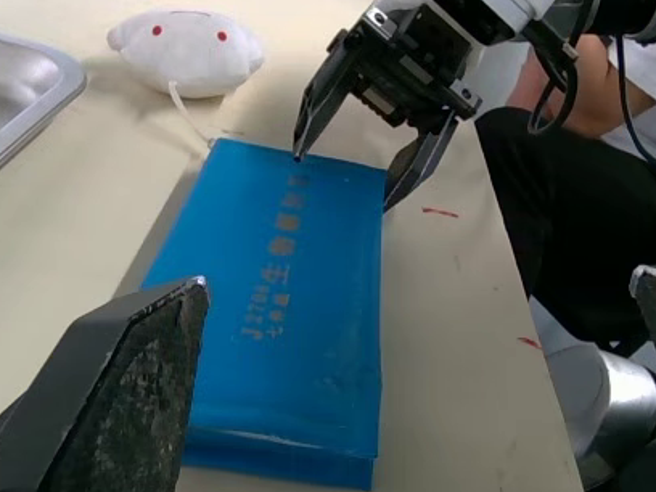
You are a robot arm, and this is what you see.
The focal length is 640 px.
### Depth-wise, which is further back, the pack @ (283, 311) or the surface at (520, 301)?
The surface at (520, 301)

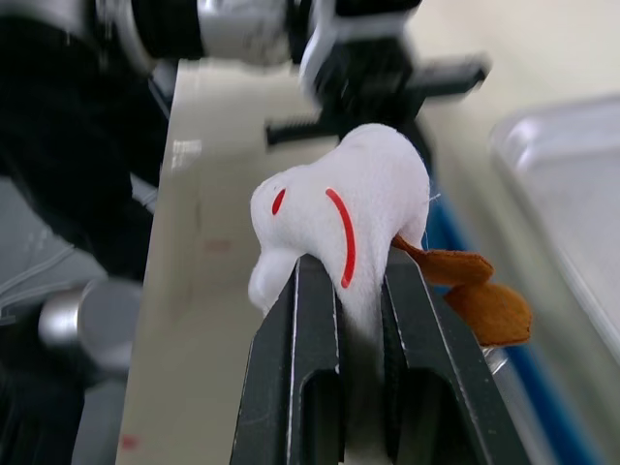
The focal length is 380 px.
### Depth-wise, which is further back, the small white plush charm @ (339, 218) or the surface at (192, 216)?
The surface at (192, 216)

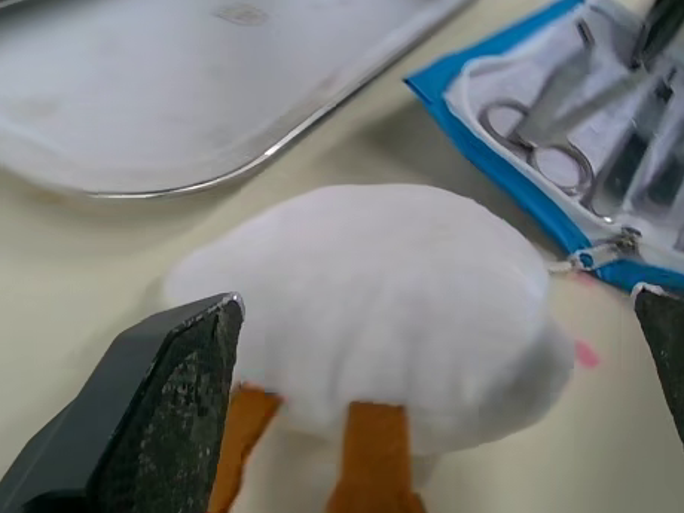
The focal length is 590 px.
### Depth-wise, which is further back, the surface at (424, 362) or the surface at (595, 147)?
The surface at (595, 147)

